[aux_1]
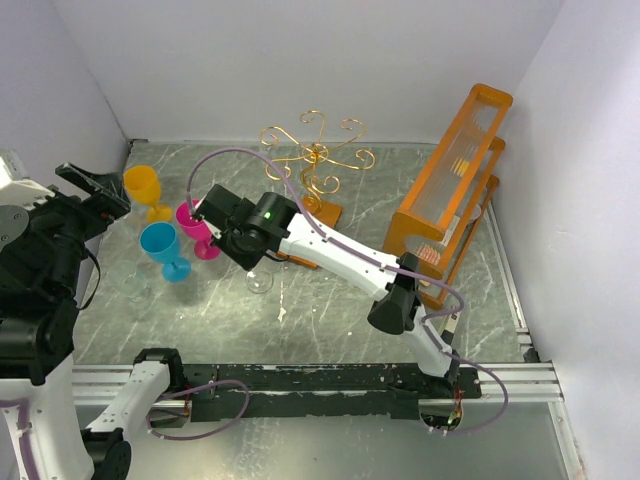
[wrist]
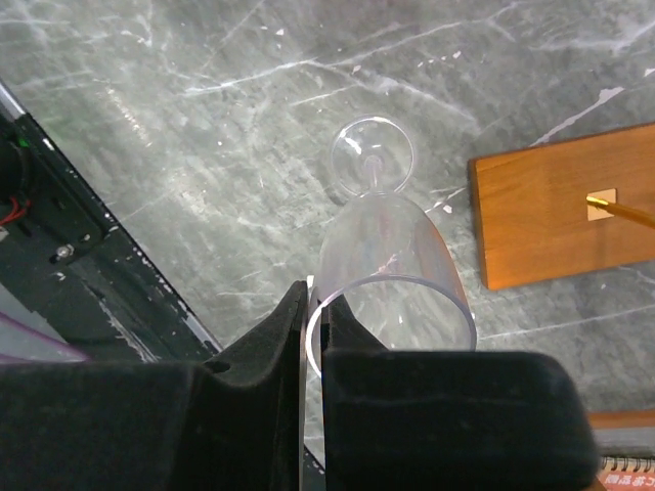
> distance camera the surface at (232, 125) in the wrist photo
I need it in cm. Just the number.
33.9
